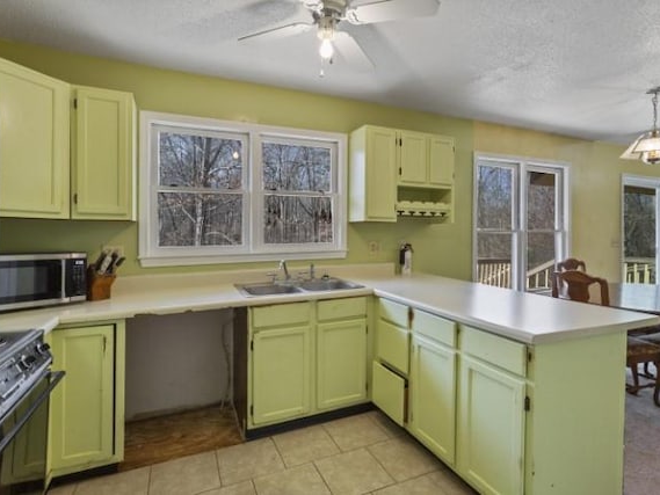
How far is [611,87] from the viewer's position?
2823mm

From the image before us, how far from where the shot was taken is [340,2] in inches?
62.5

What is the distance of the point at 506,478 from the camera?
61.4 inches

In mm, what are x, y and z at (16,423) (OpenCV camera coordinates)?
(-1042, 587, 1227)

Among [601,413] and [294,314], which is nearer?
[601,413]

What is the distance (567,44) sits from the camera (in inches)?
85.7

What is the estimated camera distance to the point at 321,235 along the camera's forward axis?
10.3 ft

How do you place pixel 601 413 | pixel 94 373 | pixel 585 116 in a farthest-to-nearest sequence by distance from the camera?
1. pixel 585 116
2. pixel 94 373
3. pixel 601 413

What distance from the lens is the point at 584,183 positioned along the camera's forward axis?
4.32 metres

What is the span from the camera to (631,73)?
8.42 ft

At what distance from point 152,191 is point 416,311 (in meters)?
1.95

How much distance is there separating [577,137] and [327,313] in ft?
12.5

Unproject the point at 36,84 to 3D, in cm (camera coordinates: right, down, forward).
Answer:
(-151, -84, 190)

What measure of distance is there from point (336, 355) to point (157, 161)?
1.84 meters

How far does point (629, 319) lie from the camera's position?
161 centimetres

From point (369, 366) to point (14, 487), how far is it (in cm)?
187

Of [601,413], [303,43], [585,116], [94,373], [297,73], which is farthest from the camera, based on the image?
[585,116]

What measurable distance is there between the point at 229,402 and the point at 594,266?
14.2 feet

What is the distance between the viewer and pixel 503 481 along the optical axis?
1569 mm

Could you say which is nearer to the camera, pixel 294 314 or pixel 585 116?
pixel 294 314

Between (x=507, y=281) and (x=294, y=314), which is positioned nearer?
(x=294, y=314)

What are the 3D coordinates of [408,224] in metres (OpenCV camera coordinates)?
(0.73, -0.21, 3.42)

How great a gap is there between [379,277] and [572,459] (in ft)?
5.82
